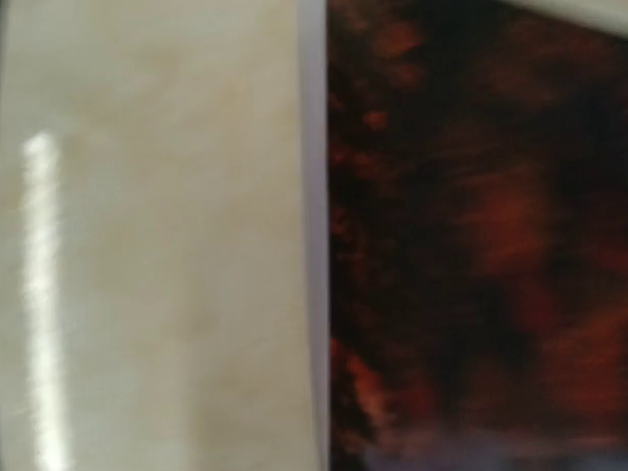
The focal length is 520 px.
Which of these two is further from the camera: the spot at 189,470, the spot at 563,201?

The spot at 563,201

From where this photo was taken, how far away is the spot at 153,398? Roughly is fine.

15 cm

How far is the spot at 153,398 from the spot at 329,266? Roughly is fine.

7 cm

